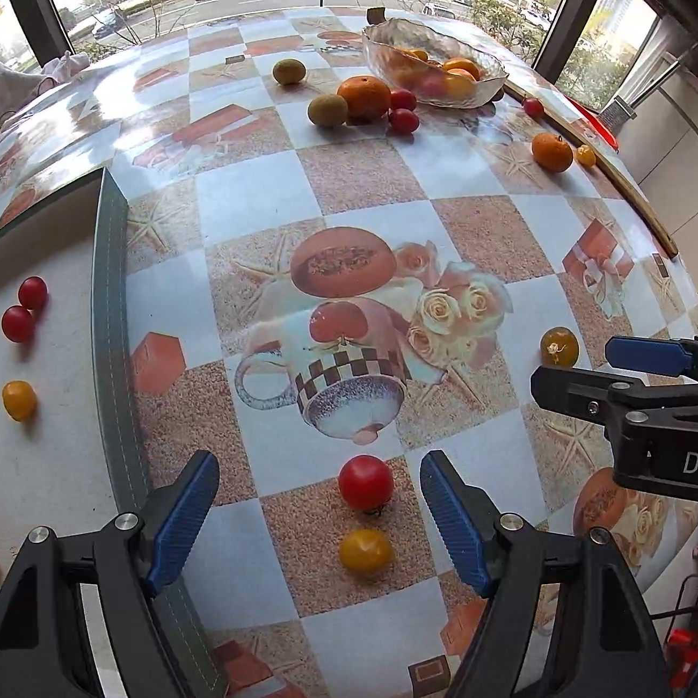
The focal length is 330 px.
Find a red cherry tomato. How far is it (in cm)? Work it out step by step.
Location: (364, 481)
Endpoints: (346, 502), (385, 464)
Span in pixels = sqrt((385 - 346)^2 + (502 - 464)^2) = 54 px
Real span ≈ 2.1 cm
Distance from the camera = focal length * real span / span in pixels = 330 * 2.1 / 54 = 12.8 cm
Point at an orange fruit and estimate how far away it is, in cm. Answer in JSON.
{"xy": [364, 93], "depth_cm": 16.5}
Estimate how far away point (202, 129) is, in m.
0.19
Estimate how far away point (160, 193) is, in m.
0.17
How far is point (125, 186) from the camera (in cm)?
17.5
